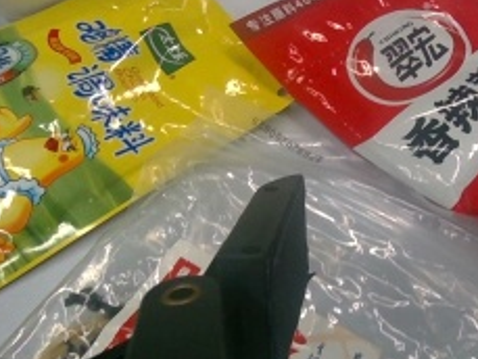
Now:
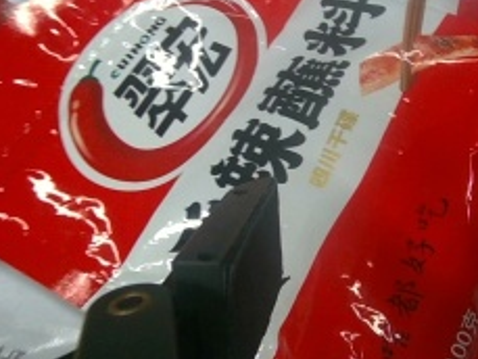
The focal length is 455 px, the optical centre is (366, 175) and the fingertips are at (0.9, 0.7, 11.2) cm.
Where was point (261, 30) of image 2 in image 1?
[468, 44]
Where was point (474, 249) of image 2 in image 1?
out of view
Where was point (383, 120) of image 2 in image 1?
out of view
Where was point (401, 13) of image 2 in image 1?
out of view
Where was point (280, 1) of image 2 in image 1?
out of view
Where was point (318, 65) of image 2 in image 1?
out of view
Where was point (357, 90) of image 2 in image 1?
out of view
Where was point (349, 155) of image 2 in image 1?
out of view
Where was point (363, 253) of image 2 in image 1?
out of view
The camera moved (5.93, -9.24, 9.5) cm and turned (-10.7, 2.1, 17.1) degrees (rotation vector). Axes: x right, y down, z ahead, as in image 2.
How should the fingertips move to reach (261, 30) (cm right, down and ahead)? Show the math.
Same point in image 1: (468, 44)
Lens distortion: small
Without the rotation = (468, 44) rotated by (10.7, -2.1, -17.1) degrees = (399, -77)
Shift in x = 399 − 261 = 138 px
Pixels from centre = 399 − 366 = 33 px
Depth = (focal length × move right − pixels from centre × move ahead) / shift = (455 × 5.93 − 33 × 9.5) / 138 = (2698.15 − 313.5) / 138 = 2384.65 / 138 = 17.3 cm
Right of the camera = (x − centre x) × depth / focal length = (261 − 366) × 17.3 / 455 = -4.0 cm
Down from the camera = (y − centre y) × depth / focal length = (30 − 175) × 17.3 / 455 = -5.5 cm
Offset = (right, down, depth) − fingertips = (-4.0, -5.5, 17.3) − (0.9, 0.7, 11.2) = (-4.9, -6.2, 6.1) cm
Would closing now pinch that exact spot? no
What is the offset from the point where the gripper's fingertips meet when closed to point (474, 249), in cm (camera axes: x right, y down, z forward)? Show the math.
Same point in image 1: out of view, so can't triangulate
Depth by eye ≈ 12.7 cm
Right of the camera = (x − centre x) × depth / focal length = (474 − 366) × 12.7 / 455 = 3.0 cm
Down from the camera = (y − centre y) × depth / focal length = (249 − 175) × 12.7 / 455 = 2.1 cm
Offset = (right, down, depth) − fingertips = (3.0, 2.1, 12.7) − (0.9, 0.7, 11.2) = (2.1, 1.4, 1.5) cm
Would closing now pinch that exact spot? maybe
